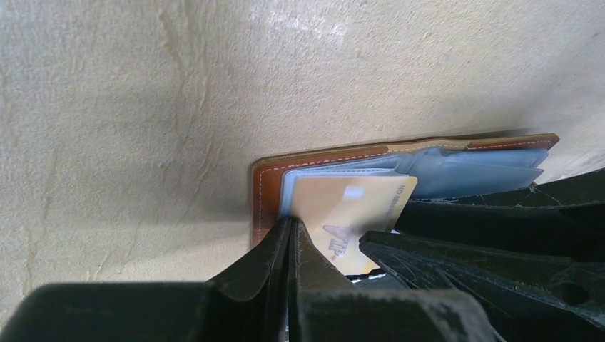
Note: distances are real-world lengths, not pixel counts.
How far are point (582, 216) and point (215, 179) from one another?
0.145m

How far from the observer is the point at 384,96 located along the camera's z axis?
0.369ft

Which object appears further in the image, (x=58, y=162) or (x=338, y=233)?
(x=338, y=233)

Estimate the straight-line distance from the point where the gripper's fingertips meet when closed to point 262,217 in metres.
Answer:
0.016

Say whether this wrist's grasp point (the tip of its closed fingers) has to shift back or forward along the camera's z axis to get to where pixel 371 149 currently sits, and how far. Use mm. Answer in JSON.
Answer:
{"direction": "back", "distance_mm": 19}

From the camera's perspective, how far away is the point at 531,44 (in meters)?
0.117

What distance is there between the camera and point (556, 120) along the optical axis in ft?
0.550

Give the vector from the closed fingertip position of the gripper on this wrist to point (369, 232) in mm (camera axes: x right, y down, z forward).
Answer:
(39, 5, 4)

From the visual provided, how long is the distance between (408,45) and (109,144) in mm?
98

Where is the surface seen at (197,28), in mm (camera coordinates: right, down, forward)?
(-27, -36, 75)

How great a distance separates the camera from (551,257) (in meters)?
0.115

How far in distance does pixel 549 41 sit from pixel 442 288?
0.113 m

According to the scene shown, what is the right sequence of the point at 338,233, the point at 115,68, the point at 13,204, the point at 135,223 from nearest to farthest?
the point at 115,68
the point at 13,204
the point at 135,223
the point at 338,233

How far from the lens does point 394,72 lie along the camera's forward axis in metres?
0.105

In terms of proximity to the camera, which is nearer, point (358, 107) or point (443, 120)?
point (358, 107)

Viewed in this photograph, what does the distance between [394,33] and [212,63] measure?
0.180 ft

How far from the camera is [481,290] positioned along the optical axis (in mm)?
126

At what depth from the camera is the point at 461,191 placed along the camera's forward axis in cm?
17.1

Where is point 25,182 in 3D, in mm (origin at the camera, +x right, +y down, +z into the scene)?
(-84, 2, 90)

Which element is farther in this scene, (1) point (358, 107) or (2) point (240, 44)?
(1) point (358, 107)

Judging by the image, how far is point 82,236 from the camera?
0.116 meters

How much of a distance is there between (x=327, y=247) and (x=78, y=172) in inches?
4.58

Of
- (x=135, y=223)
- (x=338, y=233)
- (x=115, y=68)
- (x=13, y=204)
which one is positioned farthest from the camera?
(x=338, y=233)

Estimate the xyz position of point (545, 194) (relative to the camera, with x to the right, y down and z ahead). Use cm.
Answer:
(10.5, 0.9, 13.3)

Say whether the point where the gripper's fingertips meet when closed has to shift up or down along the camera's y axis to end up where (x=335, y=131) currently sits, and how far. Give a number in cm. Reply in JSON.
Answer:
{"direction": "up", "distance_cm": 4.0}

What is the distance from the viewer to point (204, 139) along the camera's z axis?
100mm

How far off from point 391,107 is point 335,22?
0.144ft
